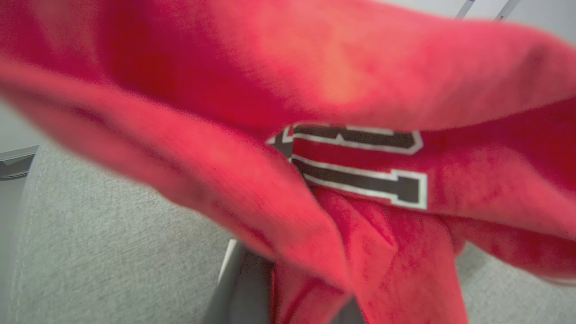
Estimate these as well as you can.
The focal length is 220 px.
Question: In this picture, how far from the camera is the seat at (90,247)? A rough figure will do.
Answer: It's about 11 cm away.

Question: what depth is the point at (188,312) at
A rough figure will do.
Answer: That's 9 cm.

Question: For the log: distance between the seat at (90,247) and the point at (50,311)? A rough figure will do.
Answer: That's roughly 3 cm.

